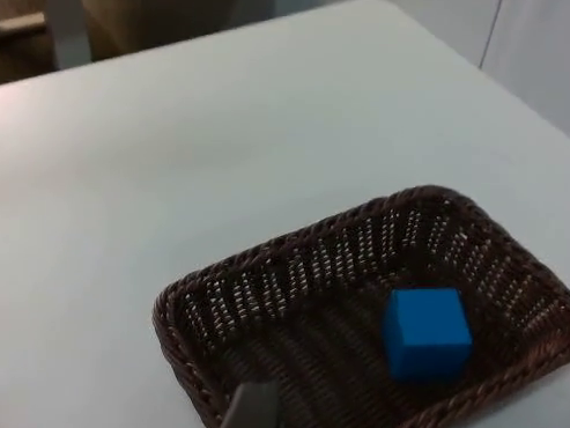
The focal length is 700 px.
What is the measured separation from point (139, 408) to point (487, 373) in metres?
0.272

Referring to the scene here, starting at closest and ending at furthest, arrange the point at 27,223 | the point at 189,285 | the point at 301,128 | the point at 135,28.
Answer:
the point at 189,285
the point at 27,223
the point at 301,128
the point at 135,28

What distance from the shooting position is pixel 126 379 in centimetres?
53.9

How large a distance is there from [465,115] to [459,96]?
3.7 cm

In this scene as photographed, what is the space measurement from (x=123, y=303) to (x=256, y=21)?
36.20 inches

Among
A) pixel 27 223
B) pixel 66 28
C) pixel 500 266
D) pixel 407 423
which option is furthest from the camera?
pixel 66 28

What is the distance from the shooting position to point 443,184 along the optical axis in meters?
0.736

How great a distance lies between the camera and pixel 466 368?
56.1cm

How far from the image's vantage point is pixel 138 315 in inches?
23.02

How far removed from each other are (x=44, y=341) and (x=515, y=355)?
1.233 feet

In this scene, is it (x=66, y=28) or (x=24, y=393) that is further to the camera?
(x=66, y=28)

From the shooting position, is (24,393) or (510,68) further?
(510,68)

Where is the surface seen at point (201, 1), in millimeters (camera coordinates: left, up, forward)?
(184, 467, 1573)

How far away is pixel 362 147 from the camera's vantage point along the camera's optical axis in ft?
2.525

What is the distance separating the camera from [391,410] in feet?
1.730

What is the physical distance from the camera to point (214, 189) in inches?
27.69

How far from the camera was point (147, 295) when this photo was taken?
60.0 cm

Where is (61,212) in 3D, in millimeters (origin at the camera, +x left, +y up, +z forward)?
(211, 2, 665)

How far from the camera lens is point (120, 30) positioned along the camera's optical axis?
213.5 cm

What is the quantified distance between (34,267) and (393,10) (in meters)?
0.624

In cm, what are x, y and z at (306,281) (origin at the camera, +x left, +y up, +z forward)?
(-1.8, -5.6, 58.2)

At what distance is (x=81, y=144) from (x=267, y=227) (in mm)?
226

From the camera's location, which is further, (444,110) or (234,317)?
(444,110)
